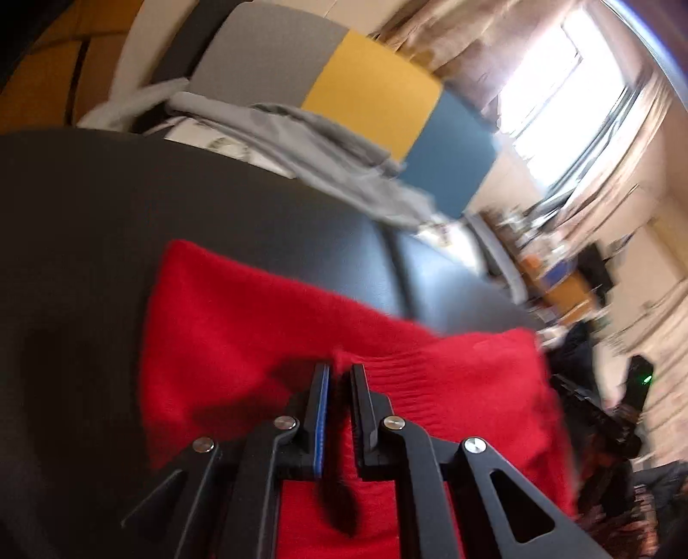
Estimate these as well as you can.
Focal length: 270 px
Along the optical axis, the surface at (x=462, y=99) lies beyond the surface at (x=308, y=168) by 14.1 cm.
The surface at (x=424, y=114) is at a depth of 70.5 cm.
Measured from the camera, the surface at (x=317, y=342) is 15.2 cm away.
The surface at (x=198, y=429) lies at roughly 10.3 cm from the camera.
